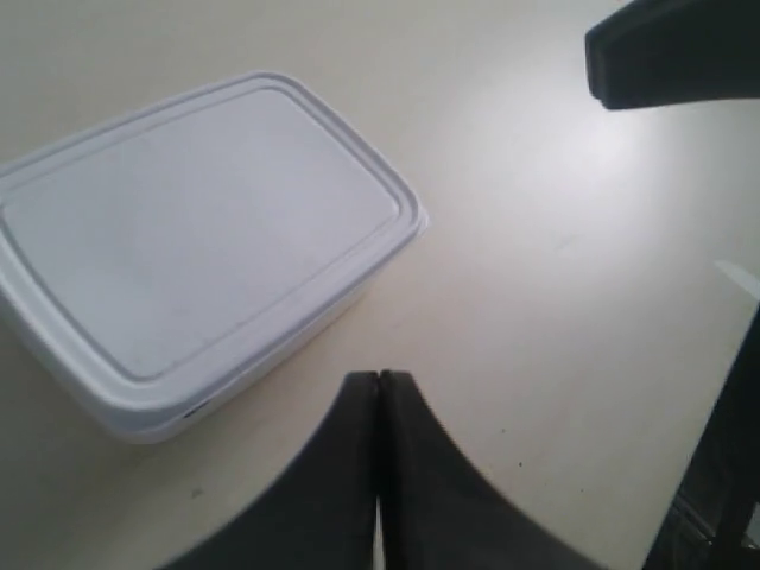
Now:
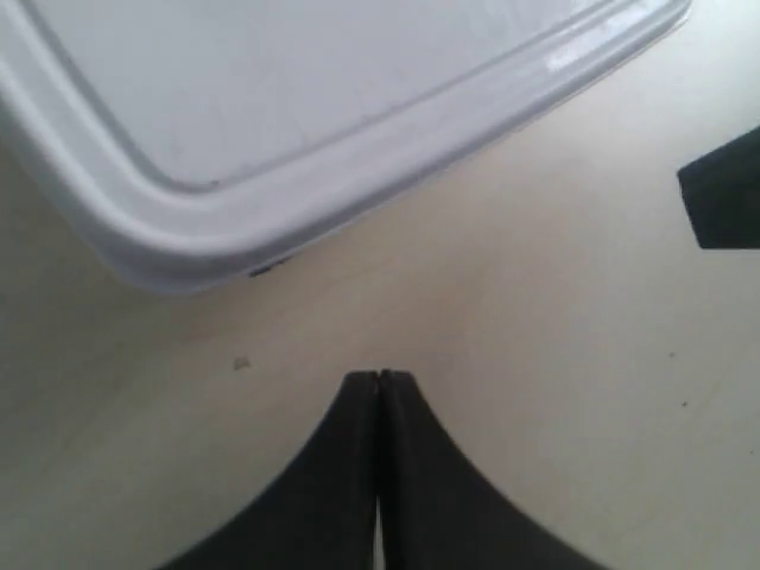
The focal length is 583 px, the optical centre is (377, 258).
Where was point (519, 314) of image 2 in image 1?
hidden
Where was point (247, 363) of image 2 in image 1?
[201, 492]
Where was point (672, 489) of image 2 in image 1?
hidden
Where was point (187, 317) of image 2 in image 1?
[158, 470]
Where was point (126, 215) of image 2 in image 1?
[117, 397]
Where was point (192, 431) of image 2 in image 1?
[170, 545]
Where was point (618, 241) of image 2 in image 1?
[447, 362]
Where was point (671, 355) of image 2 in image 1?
[502, 431]
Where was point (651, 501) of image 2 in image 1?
hidden
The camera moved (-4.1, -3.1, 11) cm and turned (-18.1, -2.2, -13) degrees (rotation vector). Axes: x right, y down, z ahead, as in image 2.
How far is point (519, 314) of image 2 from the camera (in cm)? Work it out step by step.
Match in image 1: hidden, so can't triangulate
Depth by eye: about 20.1 cm
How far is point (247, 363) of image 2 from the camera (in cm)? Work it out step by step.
Match in image 1: (201, 492)
Lens distortion: small
With the camera's turn undone = (201, 492) rotated by (18.1, 2.2, 13) degrees = (210, 258)
Parallax in y = 258 - 363 = -105 px
Pixels from centre = 258 - 258 = 0 px
Depth = (focal length * move down - pixels from centre * move ahead) / parallax = (583 * (-3.1) - 0 * 11) / (-105) = (-1807.3 - 0) / (-105) = -1807.3 / (-105) = 17.2 cm
